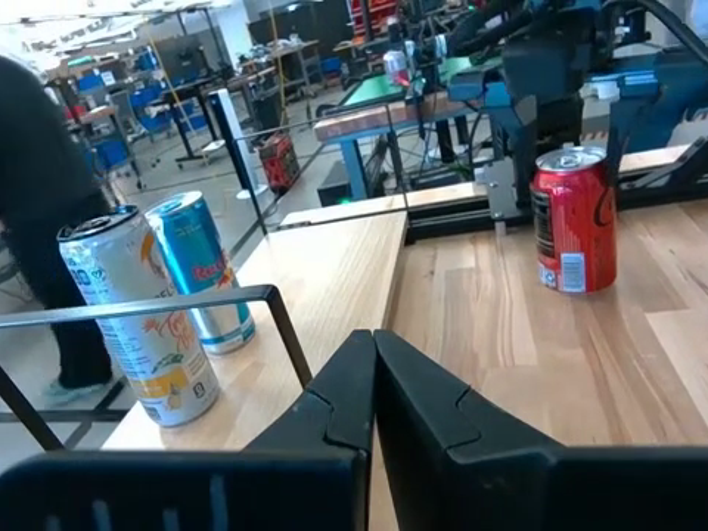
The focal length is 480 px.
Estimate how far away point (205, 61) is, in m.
4.207
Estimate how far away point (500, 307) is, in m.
0.449
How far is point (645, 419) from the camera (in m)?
0.301
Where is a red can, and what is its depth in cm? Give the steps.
Position in the image: (571, 189)
Edge pixels: (569, 147), (581, 293)
Apparent size = √((581 − 569)² + (293 − 147)²) = 146 px
Real size ≈ 12.6 cm
Depth = focal length × real size ÷ apparent size = 480 × 12.6 ÷ 146 = 41.4 cm
